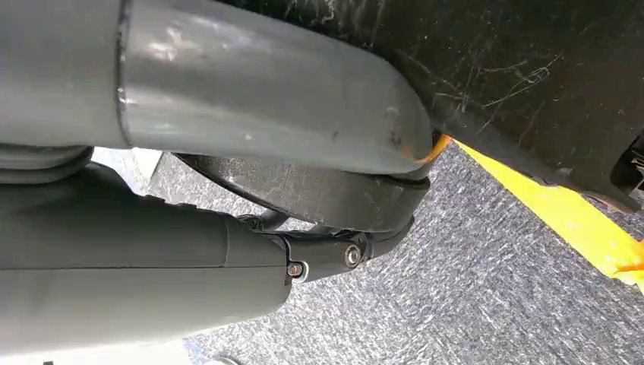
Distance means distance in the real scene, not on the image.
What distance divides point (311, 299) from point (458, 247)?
0.428 meters

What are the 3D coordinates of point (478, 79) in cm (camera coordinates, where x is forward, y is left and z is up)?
(8.9, -4.2, 2.9)

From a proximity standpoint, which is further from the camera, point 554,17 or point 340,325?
point 340,325

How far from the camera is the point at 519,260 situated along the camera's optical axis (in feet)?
1.966

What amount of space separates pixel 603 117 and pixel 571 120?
21mm

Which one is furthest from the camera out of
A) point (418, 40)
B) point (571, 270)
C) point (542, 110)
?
point (571, 270)

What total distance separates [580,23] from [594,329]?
2.209 ft

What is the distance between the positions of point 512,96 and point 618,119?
0.228 feet

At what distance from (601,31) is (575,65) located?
12 mm

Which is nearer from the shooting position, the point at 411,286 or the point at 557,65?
the point at 557,65

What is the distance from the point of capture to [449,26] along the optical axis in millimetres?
78

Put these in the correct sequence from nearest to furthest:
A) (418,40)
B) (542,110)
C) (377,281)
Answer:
1. (418,40)
2. (542,110)
3. (377,281)

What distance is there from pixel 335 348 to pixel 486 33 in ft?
2.984

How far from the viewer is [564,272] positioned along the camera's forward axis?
0.567 m

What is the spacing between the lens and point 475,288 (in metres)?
0.647

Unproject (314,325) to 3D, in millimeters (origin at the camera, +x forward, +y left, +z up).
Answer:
(895, 21, -383)

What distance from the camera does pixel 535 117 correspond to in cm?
10.6

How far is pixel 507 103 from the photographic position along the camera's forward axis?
0.098 m

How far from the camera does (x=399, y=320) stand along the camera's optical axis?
29.50 inches

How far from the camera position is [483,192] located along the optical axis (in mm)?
620

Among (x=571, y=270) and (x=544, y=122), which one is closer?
(x=544, y=122)

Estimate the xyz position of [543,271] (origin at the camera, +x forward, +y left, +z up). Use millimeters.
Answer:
(582, -395, -156)

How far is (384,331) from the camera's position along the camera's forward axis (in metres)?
0.774
